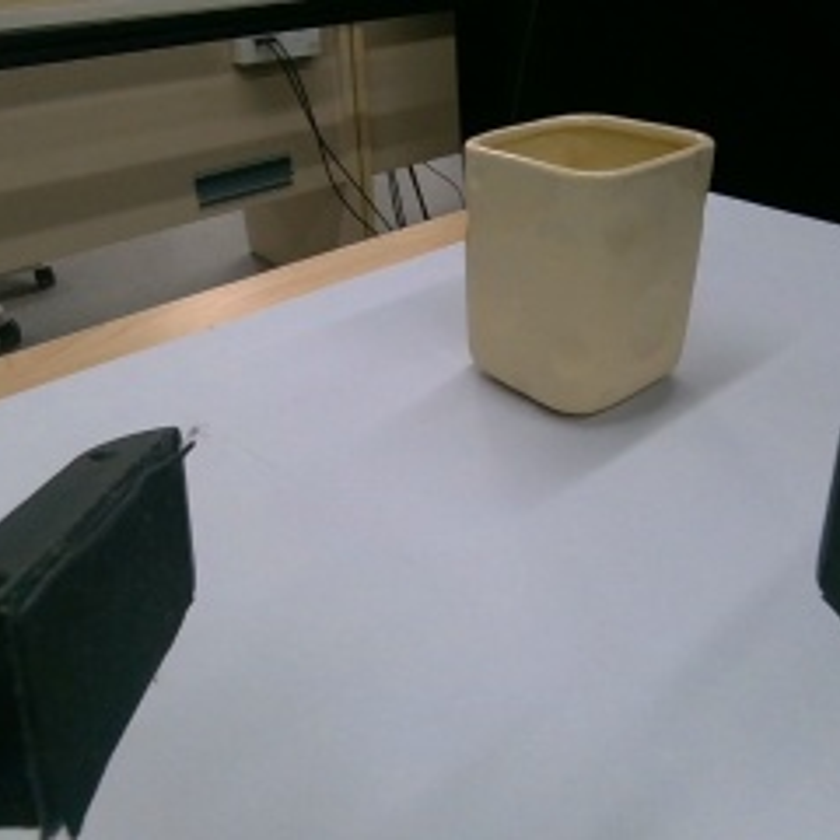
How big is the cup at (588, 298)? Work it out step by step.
True size: about 13.8 cm
Edges: (588, 117), (588, 414)
Size in pixels = 414 - 117 = 297 px
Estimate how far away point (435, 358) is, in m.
0.387
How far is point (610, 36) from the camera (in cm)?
123.6
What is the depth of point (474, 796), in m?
0.193
